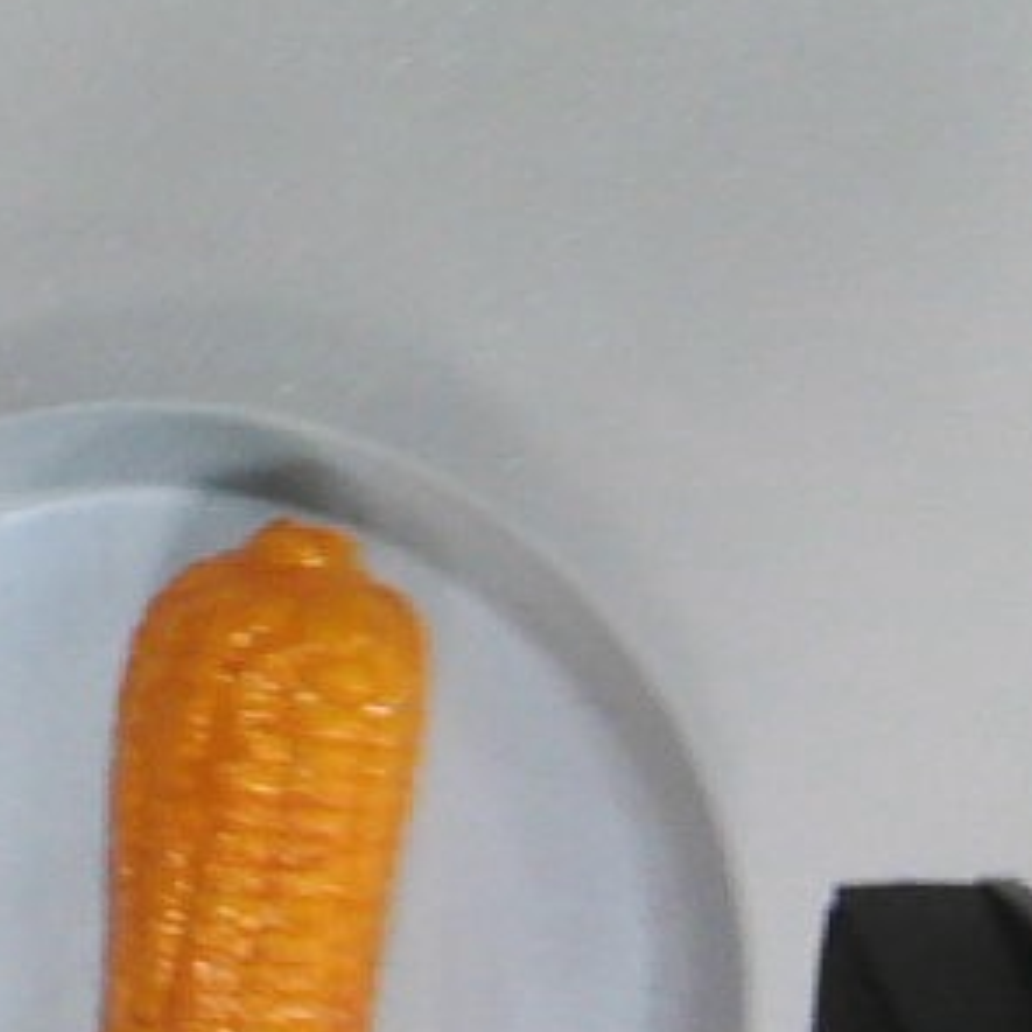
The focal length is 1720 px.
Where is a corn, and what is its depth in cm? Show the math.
Location: (274, 683)
Endpoints: (109, 965), (370, 997)
Span in pixels = sqrt((370 - 109)^2 + (997 - 965)^2) = 263 px
True span ≈ 3.7 cm
Distance = focal length * true span / span in pixels = 1720 * 3.7 / 263 = 24.2 cm
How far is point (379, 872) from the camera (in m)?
0.243
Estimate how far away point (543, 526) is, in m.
0.271
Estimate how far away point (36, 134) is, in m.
0.274
